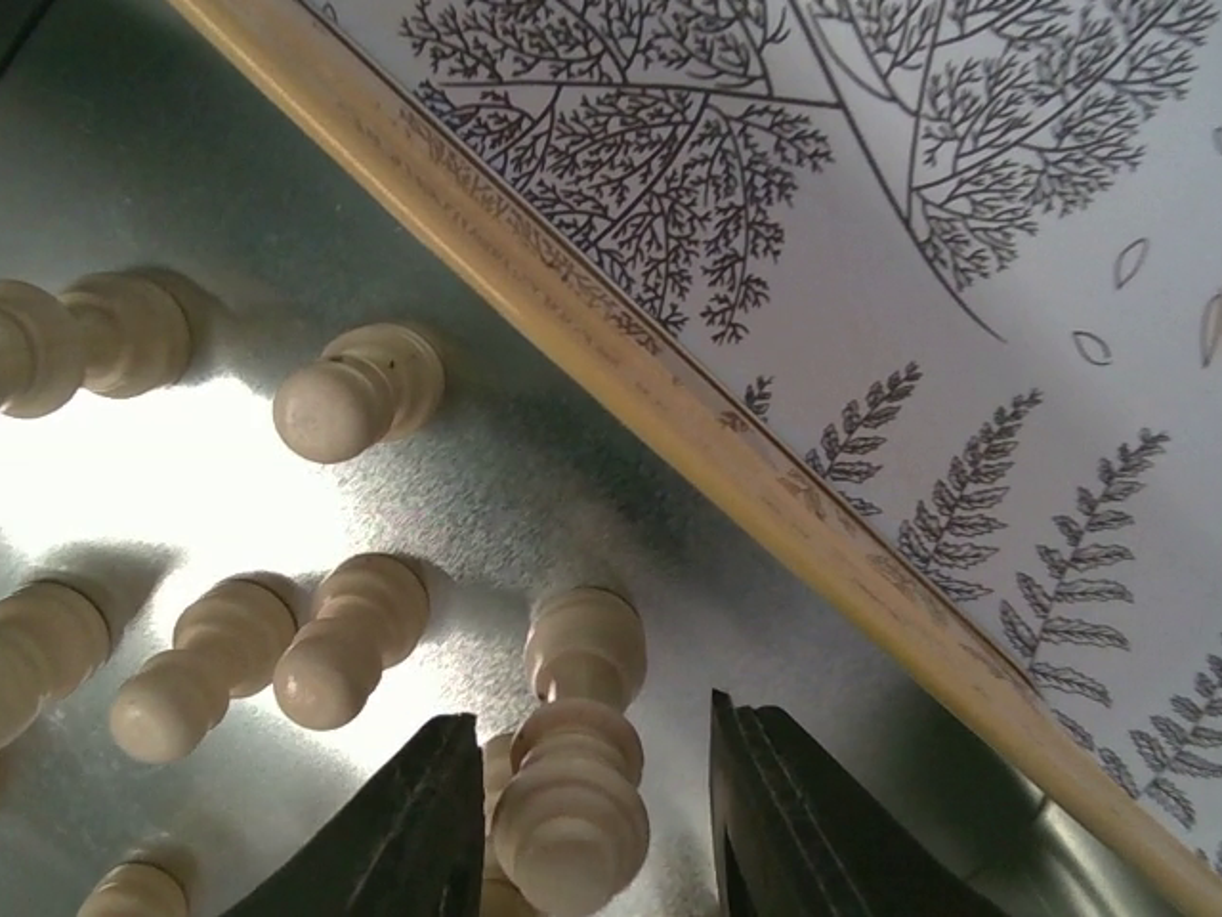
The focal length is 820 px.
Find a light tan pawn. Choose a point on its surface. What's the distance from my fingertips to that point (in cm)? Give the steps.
Where the fingertips would meet: pixel (614, 757), depth ≈ 9.5 cm
Light tan pawn: pixel (568, 816), depth ≈ 7.6 cm
Forward = object depth − fingertip depth = 7.6 − 9.5 = -1.9 cm
Right of the fingertips ≈ -0.5 cm
Down from the fingertips ≈ -0.1 cm
Distance = √(forward² + right² + down²) = √((-1.9)² + (-0.5)² + (-0.1)²) = 2.0 cm
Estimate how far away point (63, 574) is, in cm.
12.1
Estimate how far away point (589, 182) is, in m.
0.110
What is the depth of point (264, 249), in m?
0.109
